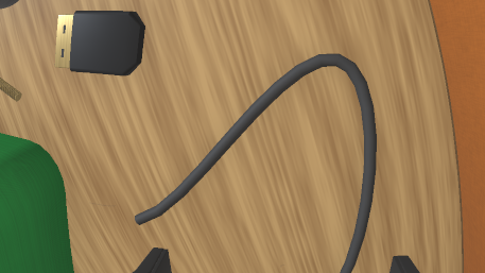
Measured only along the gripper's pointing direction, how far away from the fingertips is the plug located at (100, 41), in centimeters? 2.2 cm
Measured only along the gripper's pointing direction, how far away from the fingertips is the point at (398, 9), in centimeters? 2.7 cm
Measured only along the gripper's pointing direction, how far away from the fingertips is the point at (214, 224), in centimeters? 3.1 cm
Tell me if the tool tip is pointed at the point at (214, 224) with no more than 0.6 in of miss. No
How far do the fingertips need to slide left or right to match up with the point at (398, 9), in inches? Right 2.2 in
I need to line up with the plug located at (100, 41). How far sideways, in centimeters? Left 8.6 cm
